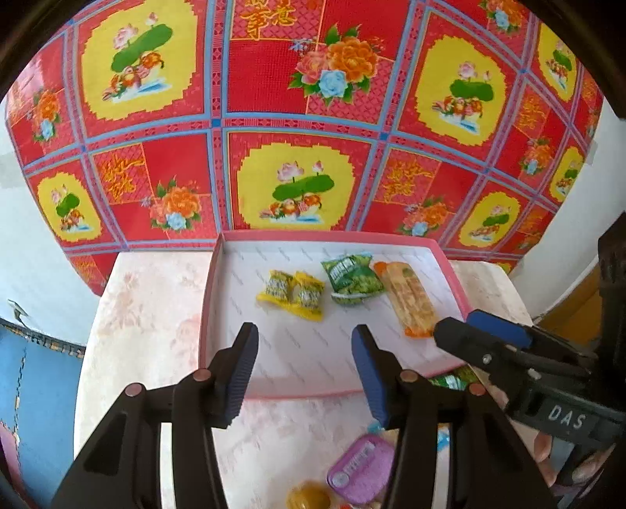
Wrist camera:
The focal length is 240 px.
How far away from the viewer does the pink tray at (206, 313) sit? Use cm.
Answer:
about 19.5 centimeters
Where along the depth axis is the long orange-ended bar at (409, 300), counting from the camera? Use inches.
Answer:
about 9.3 inches
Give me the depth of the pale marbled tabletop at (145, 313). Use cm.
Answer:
about 20.7 centimeters
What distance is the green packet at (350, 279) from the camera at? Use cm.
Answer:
about 23.7 centimeters
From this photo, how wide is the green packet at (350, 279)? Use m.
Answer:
about 0.046 meters
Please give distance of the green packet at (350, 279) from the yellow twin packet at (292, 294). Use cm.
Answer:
about 6.1 centimeters
